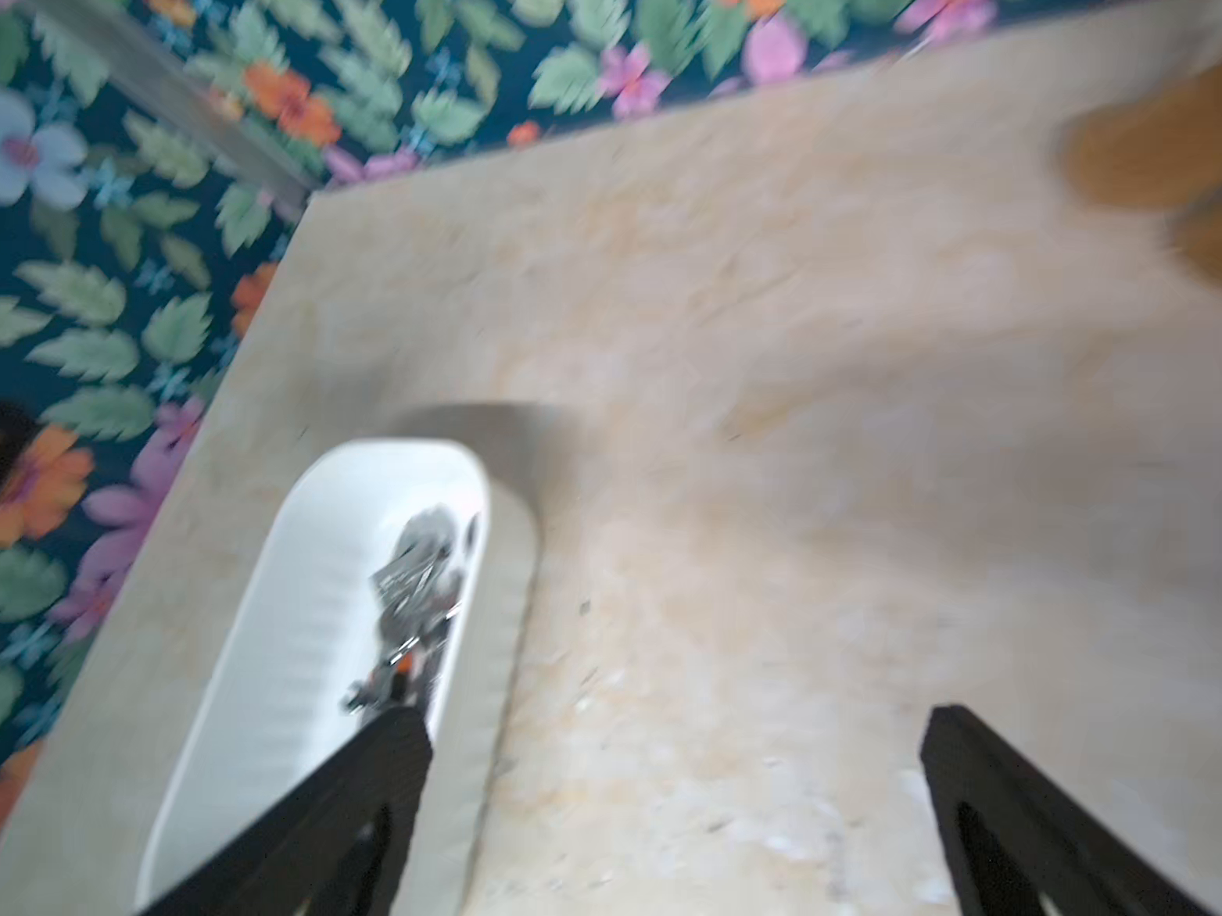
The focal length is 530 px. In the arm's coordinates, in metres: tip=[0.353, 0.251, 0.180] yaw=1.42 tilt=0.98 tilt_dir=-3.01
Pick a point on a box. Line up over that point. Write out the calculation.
Box: pixel (275, 613)
Where the gripper would land: (789, 732)
Offset right in the image ~ -0.294 m
Offset up in the image ~ 0.056 m
Image right, in the arm's axes = (cos(yaw), sin(yaw)) = (cos(1.42), sin(1.42)) = (0.150, 0.989)
Image up, in the arm's axes = (-sin(yaw), cos(yaw)) = (-0.989, 0.150)
Move = offset right * image right + offset up * image up = -0.294 * (0.150, 0.989) + 0.056 * (-0.989, 0.150) = (-0.099, -0.282) m
New position = tip + move = (0.353, 0.251) + (-0.099, -0.282) = (0.254, -0.031) m
Distance to move = sqrt((-0.099)**2 + (-0.282)**2) = 0.299 m
Lined up before the move (within 0.02 m)? 0.299 >= 0.02, so no
